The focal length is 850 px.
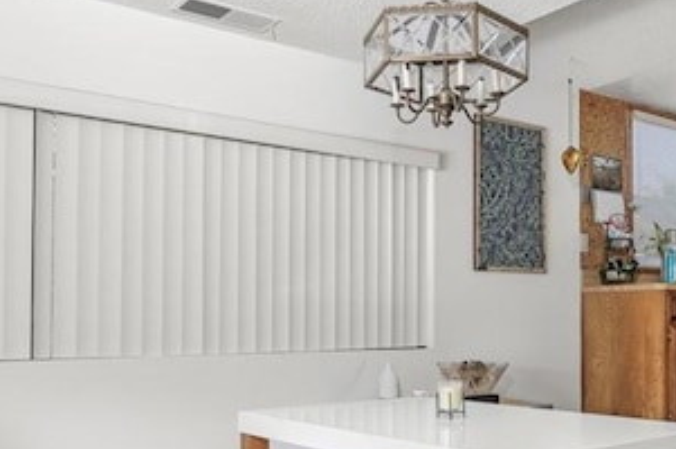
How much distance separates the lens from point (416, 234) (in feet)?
14.1

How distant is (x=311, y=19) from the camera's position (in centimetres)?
367

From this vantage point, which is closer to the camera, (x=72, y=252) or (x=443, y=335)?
(x=72, y=252)

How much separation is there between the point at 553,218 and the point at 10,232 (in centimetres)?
281

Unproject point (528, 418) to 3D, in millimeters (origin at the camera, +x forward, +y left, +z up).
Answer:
(2352, -545, -558)

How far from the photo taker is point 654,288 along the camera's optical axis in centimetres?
445

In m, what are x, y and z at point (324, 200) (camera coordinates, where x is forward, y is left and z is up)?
(4.04, 0.05, 0.10)

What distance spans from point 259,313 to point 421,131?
126 centimetres

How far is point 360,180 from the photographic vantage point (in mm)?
4150

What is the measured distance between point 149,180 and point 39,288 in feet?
1.95

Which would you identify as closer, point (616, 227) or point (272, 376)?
point (272, 376)

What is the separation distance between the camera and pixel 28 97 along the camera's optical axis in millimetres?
3378

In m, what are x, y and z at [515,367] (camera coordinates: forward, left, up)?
(4.53, -0.97, -0.78)

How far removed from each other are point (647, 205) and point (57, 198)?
3.72m

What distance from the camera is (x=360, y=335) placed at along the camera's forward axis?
160 inches

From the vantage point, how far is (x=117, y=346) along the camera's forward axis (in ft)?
11.6

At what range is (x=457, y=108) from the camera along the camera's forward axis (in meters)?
2.35

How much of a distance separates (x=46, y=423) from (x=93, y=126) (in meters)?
1.15

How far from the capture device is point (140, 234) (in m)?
3.60

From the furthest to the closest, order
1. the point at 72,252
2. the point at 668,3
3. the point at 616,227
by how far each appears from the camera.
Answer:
the point at 616,227
the point at 668,3
the point at 72,252

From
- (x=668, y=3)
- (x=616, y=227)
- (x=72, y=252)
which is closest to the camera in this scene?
(x=72, y=252)

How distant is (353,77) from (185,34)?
807 millimetres
